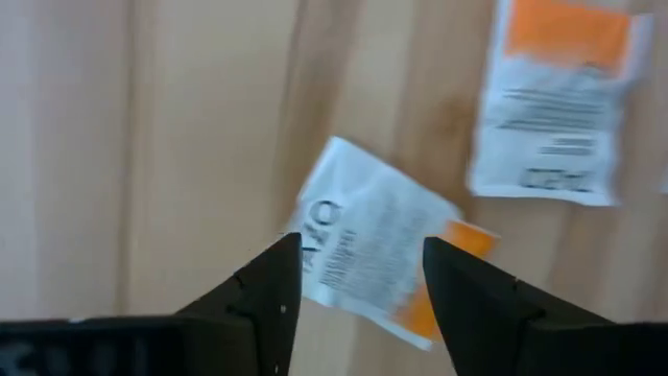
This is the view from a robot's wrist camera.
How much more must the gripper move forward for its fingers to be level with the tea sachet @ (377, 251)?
approx. 30 millimetres
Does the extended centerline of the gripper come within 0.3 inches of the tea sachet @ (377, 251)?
no
